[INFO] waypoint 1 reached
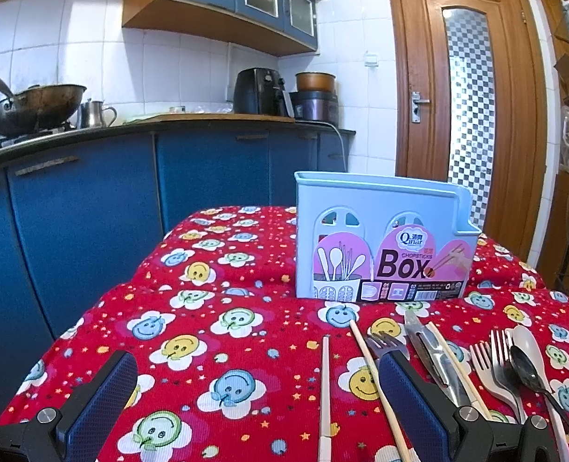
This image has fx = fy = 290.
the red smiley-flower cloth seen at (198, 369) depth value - 0.167 m
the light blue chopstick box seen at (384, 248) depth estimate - 0.237 m
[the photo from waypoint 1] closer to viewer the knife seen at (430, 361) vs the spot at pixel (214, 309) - the knife seen at (430, 361)
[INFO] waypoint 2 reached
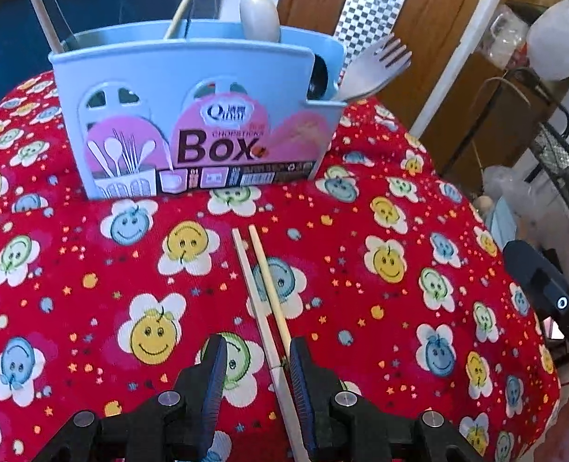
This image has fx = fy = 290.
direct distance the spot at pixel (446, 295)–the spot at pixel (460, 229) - 0.098 m
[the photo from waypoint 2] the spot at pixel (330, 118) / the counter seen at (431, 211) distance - 0.139 m
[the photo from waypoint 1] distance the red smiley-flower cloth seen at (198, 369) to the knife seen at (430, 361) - 0.162 m
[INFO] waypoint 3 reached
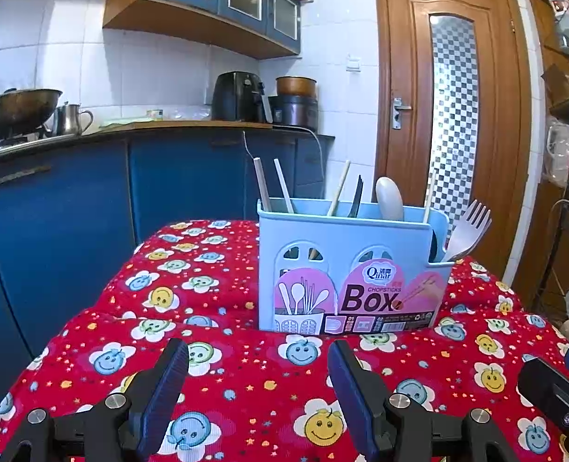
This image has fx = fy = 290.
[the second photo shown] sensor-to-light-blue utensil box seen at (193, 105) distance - 0.143 m
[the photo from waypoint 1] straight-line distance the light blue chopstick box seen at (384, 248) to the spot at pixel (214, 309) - 0.155 m
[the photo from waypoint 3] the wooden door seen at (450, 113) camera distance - 1.255 m
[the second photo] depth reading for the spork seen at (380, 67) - 0.167 m
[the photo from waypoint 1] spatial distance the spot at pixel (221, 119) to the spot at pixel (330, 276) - 0.711 m
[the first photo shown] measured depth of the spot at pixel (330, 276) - 0.249 m
